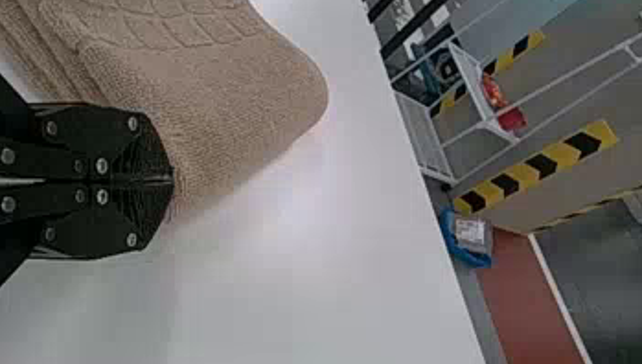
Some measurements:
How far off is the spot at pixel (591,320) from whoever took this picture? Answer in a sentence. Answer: The distance from the camera to the spot at pixel (591,320) is 2.76 m.
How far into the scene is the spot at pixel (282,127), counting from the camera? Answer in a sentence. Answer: From the lens, the spot at pixel (282,127) is about 0.29 m away.
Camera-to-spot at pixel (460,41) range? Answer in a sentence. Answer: Along the camera's viewing axis, the spot at pixel (460,41) is 2.37 m out.
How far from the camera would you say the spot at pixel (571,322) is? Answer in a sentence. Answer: Looking through the camera, the spot at pixel (571,322) is about 2.53 m away.
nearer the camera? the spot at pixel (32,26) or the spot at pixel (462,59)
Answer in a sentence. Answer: From the camera's viewpoint, the closer of the spot at pixel (32,26) and the spot at pixel (462,59) is the spot at pixel (32,26).
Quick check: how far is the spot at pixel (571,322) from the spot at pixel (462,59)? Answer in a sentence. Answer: The distance separating the spot at pixel (571,322) and the spot at pixel (462,59) is roughly 1.79 m.
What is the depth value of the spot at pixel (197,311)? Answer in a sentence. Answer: The estimated depth of the spot at pixel (197,311) from the camera is 0.21 m.
